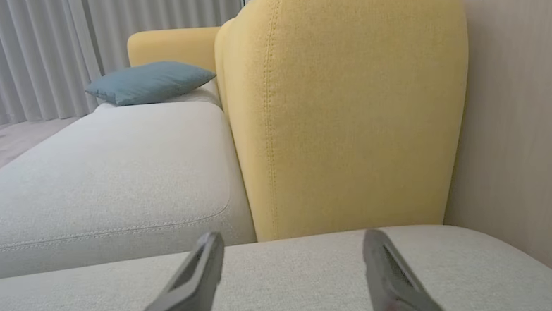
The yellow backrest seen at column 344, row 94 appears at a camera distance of 448 mm.
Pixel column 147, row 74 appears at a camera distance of 1659 mm.
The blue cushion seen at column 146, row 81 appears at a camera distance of 1589 mm.
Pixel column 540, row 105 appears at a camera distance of 398 mm.
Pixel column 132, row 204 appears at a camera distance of 558 mm.
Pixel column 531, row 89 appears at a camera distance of 409 mm.
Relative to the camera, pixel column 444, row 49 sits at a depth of 459 mm.
